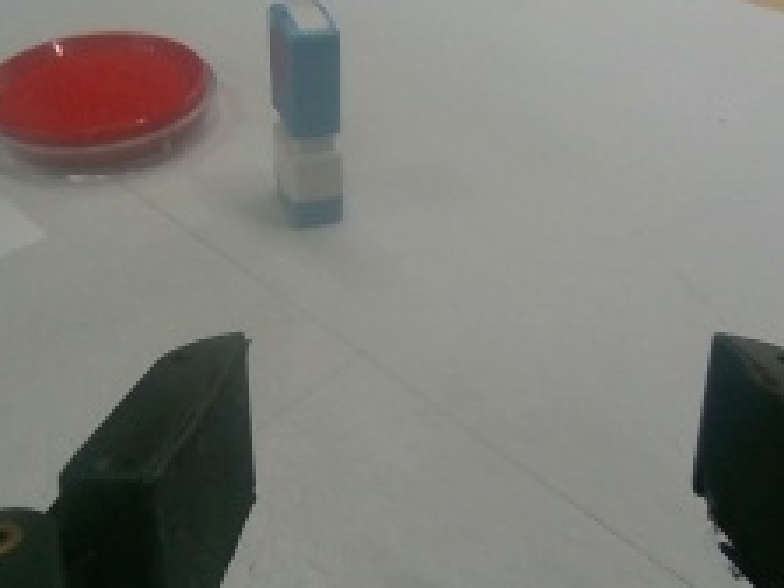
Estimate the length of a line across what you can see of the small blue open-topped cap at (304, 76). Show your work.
Actual size ≈ 3.5 cm
Edge pixels: (304, 1), (304, 138)
Size in the image = 138 - 1 = 137 px
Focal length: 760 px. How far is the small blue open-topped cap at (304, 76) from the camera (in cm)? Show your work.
Depth = focal length * actual size / size in the image = 760 * 3.5 / 137 = 19.4 cm
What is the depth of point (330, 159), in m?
0.218
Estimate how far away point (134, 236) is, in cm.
22.9
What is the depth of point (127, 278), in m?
0.216
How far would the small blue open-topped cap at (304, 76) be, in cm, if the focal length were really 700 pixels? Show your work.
Depth = focal length * actual size / size in the image = 700 * 3.5 / 137 = 17.9 cm
